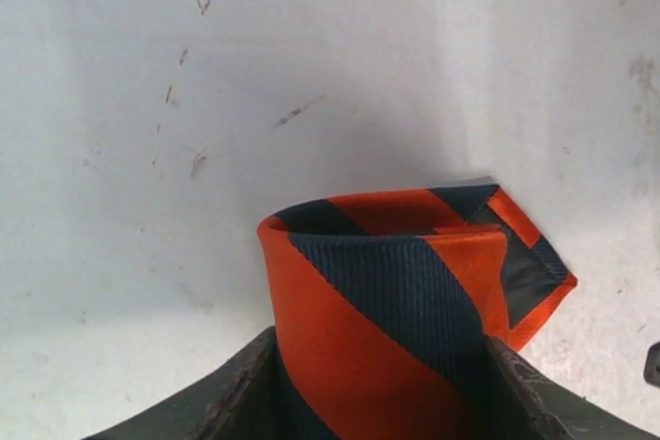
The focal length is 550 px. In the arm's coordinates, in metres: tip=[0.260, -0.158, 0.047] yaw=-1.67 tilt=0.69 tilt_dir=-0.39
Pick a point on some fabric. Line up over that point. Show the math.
Fabric: at (414, 271)
Going straight down, the gripper lands at: (383, 347)
Gap right in the picture: about -0.002 m
Gap up in the picture: about 0.029 m
Picture right, in the arm's axes = (cos(yaw), sin(yaw)) = (cos(-1.67), sin(-1.67)) = (-0.099, -0.995)
Picture up, in the arm's axes = (-sin(yaw), cos(yaw)) = (0.995, -0.099)
Move = gap right * picture right + gap up * picture up = -0.002 * (-0.099, -0.995) + 0.029 * (0.995, -0.099) = (0.029, -0.001) m
Goal = tip + move = (0.260, -0.158) + (0.029, -0.001) = (0.289, -0.159) m
Distance to move = sqrt(0.029^2 + (-0.001)^2) = 0.029 m
Already lined up (within 0.02 m)? 0.029 >= 0.02, so no
